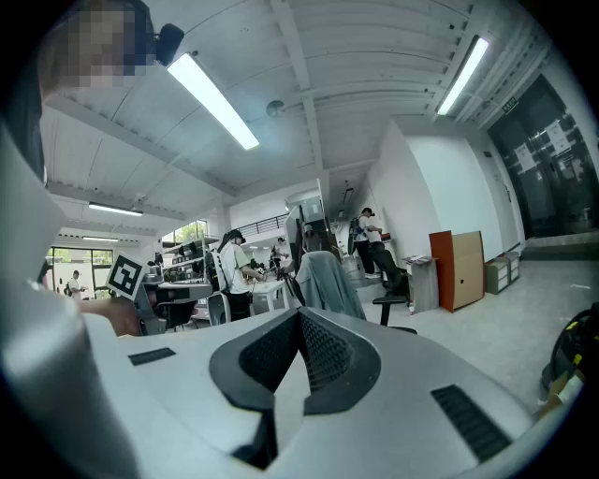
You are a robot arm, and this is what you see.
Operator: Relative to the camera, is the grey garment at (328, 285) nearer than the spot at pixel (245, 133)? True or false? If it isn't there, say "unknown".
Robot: True.
